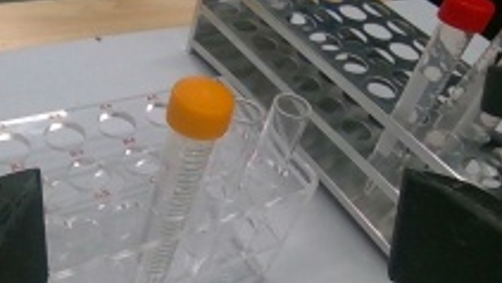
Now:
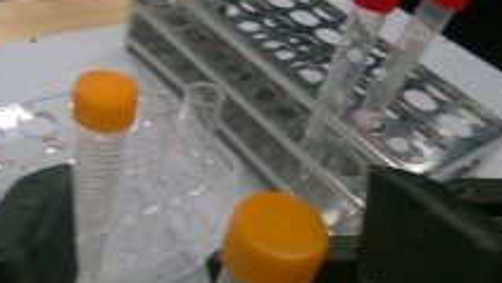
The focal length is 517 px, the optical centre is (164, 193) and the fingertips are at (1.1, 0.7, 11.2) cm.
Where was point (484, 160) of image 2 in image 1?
out of view
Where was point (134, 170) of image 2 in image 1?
[210, 176]
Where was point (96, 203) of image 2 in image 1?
[178, 208]
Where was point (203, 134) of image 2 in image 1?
[283, 145]
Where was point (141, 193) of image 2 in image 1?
[214, 200]
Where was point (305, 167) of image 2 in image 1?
[371, 182]
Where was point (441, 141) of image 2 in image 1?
out of view
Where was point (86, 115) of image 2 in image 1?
[181, 121]
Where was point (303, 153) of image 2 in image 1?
[371, 168]
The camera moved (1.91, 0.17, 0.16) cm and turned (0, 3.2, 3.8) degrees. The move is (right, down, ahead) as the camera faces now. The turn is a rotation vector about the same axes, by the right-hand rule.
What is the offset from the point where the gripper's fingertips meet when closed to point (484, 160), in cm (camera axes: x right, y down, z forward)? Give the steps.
Same point in image 1: out of view, so can't triangulate
Depth ≈ 28.6 cm
Right of the camera ≈ 17.9 cm
Down from the camera ≈ -1.8 cm
Offset = (right, down, depth) − fingertips = (17.9, -1.8, 28.6) − (1.1, 0.7, 11.2) = (16.8, -2.5, 17.4) cm
Would the fingertips close on that exact spot? no
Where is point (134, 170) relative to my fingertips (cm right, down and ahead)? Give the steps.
Same point in image 1: (210, 176)
Lens distortion: small
Corrected for the turn = (210, 176) rotated by (0, -3.2, -3.8) degrees = (180, 174)
Parallax in x = 180 − 134 = 46 px
Pixels from centre = 180 − 164 = 16 px
Depth = (focal length × move right − pixels from centre × move ahead) / parallax = (517 × 1.91 − 16 × 0.16) / 46 = (987.47 − 2.56) / 46 = 984.91 / 46 = 21.4 cm
Right of the camera = (x − centre x) × depth / focal length = (134 − 164) × 21.4 / 517 = -1.2 cm
Down from the camera = (y − centre y) × depth / focal length = (170 − 193) × 21.4 / 517 = -1.0 cm
Offset = (right, down, depth) − fingertips = (-1.2, -1.0, 21.4) − (1.1, 0.7, 11.2) = (-2.3, -1.7, 10.2) cm
Would the fingertips close on that exact spot? no
